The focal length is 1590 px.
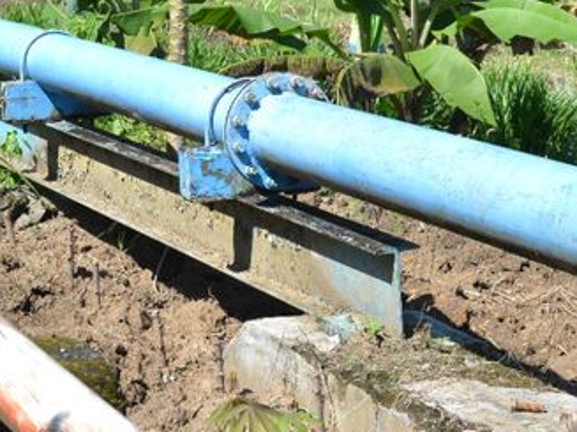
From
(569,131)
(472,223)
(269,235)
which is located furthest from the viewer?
(569,131)

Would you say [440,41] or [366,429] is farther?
[440,41]

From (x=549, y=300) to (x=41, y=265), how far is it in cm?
184

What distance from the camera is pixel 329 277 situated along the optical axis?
14.9 ft

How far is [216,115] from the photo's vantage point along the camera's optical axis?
484 centimetres

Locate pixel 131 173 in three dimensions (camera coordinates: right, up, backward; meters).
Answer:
(-0.56, 0.15, -5.68)

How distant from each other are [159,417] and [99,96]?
5.22 ft

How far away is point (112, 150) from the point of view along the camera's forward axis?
573 centimetres

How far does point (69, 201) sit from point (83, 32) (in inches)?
102

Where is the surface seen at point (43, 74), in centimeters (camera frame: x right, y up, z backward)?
(-94, 54, -605)

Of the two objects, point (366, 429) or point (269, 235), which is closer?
point (366, 429)

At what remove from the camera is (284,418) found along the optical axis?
313cm

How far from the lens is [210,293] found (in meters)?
5.55

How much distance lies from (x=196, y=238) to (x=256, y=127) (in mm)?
651

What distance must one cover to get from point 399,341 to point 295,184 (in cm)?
75

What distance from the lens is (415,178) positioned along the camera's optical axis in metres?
4.03

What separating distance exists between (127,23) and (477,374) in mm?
4325

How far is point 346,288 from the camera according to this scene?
4464 millimetres

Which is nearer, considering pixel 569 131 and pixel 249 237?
pixel 249 237

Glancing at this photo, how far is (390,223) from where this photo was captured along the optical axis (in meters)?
6.37

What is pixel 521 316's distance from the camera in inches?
207

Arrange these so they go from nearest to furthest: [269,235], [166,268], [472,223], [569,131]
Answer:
[472,223], [269,235], [166,268], [569,131]

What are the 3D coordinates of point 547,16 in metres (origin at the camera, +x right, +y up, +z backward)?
(1.19, 0.92, -7.43)
